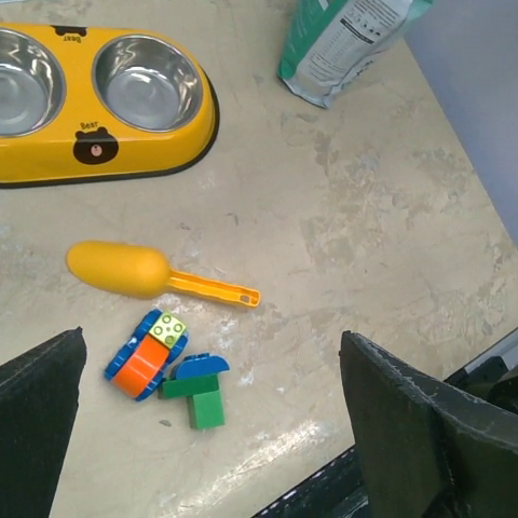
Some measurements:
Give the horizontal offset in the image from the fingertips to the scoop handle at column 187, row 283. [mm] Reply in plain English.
My estimate is 51 mm to the left.

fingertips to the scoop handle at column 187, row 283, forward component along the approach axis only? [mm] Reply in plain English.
Around 274 mm forward.

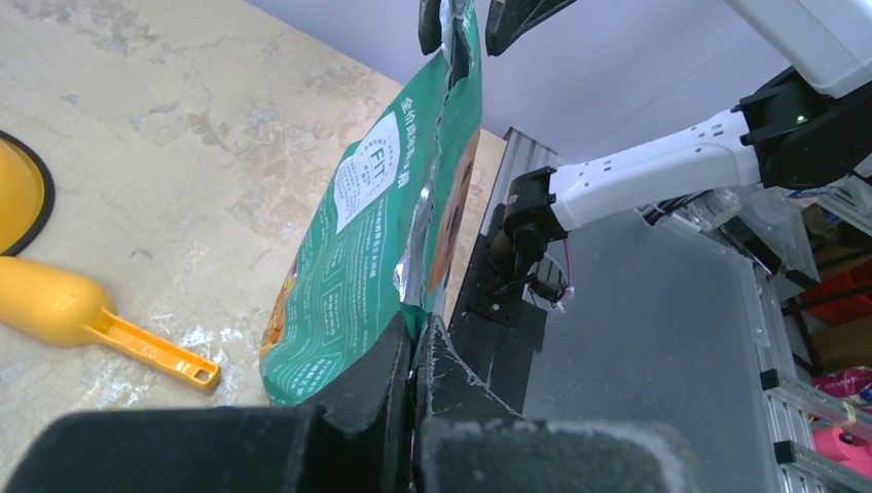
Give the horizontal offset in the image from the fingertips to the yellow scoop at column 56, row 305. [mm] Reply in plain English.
My estimate is 318 mm to the left.

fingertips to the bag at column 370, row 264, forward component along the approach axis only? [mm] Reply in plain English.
Around 34 mm forward.

